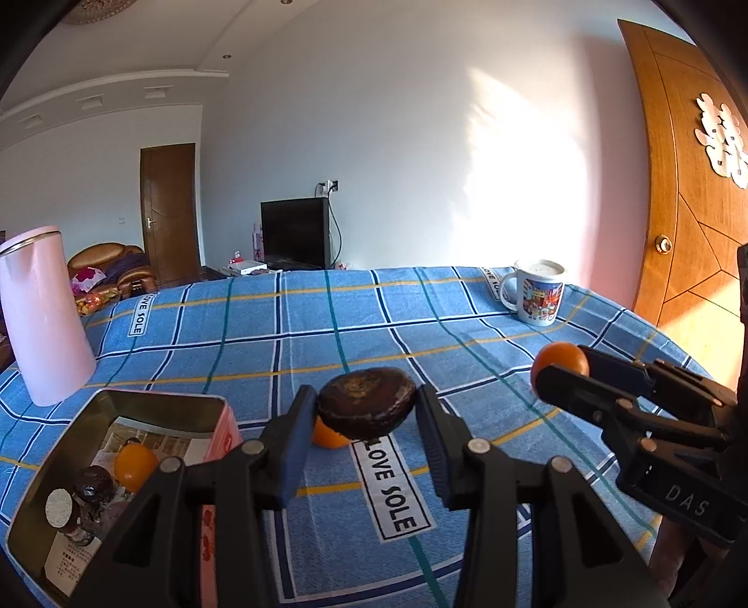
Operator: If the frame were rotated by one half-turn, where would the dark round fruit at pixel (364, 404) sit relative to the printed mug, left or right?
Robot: right
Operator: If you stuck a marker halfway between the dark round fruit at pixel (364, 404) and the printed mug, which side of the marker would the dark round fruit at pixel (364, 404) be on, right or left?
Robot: left
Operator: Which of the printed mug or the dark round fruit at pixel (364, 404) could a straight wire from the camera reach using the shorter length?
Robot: the dark round fruit
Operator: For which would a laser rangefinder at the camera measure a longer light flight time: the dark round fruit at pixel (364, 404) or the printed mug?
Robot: the printed mug
